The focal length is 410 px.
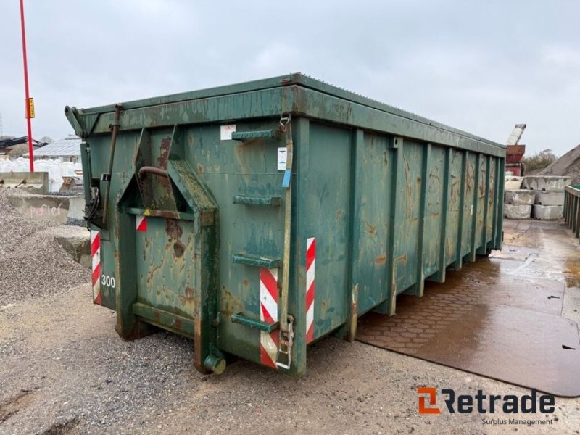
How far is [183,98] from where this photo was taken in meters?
2.87

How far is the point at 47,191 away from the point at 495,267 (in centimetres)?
1081

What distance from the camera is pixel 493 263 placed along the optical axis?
23.5 ft

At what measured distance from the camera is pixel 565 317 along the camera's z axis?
14.4ft

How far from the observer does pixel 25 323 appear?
4.07m

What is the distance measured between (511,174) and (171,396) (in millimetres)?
20891

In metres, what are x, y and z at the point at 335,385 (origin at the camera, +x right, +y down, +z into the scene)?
(0.33, 1.21, 2.96)

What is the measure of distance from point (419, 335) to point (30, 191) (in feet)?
32.4

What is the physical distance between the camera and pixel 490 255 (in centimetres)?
790

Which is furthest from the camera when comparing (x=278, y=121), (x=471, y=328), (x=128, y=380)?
(x=471, y=328)

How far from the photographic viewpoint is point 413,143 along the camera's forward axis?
13.3 feet

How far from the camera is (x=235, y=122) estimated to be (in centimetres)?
266

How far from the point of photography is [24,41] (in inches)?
436

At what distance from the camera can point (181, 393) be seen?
281 cm

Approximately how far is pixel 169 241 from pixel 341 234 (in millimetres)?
1316

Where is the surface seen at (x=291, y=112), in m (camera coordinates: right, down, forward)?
(0.01, -0.60, 2.35)

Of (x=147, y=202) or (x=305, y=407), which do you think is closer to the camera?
(x=305, y=407)

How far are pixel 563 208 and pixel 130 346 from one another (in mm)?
16014

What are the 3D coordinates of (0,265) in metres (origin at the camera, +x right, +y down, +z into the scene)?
(-3.81, 0.63, 5.38)

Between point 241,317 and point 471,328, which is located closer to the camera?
point 241,317

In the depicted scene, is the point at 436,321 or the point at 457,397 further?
the point at 436,321

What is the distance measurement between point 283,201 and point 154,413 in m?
1.57

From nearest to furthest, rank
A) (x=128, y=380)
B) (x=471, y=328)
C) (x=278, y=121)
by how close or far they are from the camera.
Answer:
1. (x=278, y=121)
2. (x=128, y=380)
3. (x=471, y=328)
